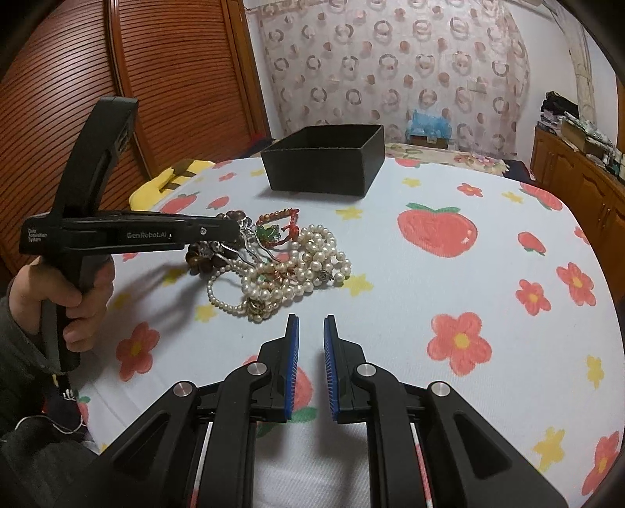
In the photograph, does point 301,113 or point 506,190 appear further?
point 301,113

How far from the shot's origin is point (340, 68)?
1.53m

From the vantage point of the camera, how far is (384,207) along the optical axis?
9.31 inches

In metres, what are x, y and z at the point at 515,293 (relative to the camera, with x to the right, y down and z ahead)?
(0.155, 0.023, 0.133)

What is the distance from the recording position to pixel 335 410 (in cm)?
6.5

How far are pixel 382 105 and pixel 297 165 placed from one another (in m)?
1.95

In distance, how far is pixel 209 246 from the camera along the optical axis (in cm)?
20.8

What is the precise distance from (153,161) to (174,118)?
0.732 feet

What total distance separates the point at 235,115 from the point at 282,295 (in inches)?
52.19

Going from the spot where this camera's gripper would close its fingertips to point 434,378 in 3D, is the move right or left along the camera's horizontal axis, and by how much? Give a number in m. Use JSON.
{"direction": "right", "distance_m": 0.067}

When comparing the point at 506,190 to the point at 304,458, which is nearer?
the point at 304,458

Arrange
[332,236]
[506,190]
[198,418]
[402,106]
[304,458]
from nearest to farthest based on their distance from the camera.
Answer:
[198,418], [304,458], [332,236], [506,190], [402,106]

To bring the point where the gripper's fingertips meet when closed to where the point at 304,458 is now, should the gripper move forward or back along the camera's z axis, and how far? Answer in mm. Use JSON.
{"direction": "back", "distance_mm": 38}

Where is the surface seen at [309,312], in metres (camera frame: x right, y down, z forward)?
(-0.001, 0.033, 0.160)

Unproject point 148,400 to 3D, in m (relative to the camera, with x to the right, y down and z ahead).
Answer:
(-0.115, 0.096, 0.120)

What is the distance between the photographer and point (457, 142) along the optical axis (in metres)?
1.56

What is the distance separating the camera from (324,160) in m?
0.24

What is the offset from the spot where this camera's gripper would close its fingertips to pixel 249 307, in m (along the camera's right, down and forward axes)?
(-0.045, -0.005, 0.036)

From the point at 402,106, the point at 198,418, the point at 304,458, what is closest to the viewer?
the point at 198,418

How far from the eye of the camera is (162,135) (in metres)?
0.75

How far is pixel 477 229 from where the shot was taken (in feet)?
0.62

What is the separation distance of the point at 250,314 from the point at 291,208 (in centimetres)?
13.1

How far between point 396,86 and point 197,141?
5.258 feet

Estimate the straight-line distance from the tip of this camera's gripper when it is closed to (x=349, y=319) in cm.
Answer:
3.2

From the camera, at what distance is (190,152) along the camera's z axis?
36.24 inches

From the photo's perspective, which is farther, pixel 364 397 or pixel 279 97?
pixel 279 97

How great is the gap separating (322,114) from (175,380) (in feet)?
7.55
